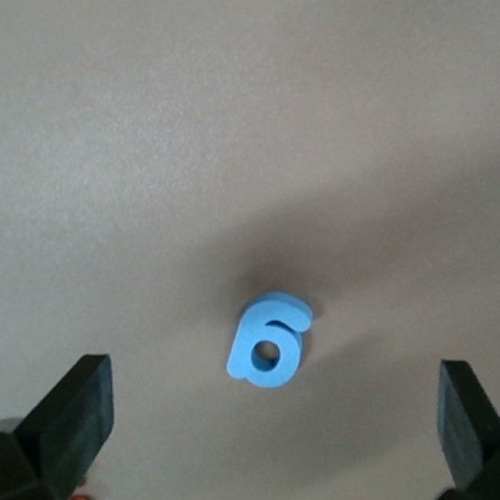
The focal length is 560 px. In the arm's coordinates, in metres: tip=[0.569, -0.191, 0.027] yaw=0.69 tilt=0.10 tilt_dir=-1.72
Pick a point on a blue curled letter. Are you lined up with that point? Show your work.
Blue curled letter: at (275, 317)
Where the gripper would land: (286, 346)
Offset right in the picture ~ -0.004 m
Offset up in the picture ~ 0.010 m
Picture right, in the arm's axes = (cos(yaw), sin(yaw)) = (cos(0.69), sin(0.69)) = (0.771, 0.637)
Picture up, in the arm's axes = (-sin(yaw), cos(yaw)) = (-0.637, 0.771)
Move = offset right * picture right + offset up * picture up = -0.004 * (0.771, 0.637) + 0.010 * (-0.637, 0.771) = (-0.009, 0.005) m
Goal = tip + move = (0.569, -0.191) + (-0.009, 0.005) = (0.560, -0.186) m
Distance to move = sqrt((-0.009)**2 + 0.005**2) = 0.010 m
Lined up (within 0.02 m)? 0.010 < 0.02, so yes
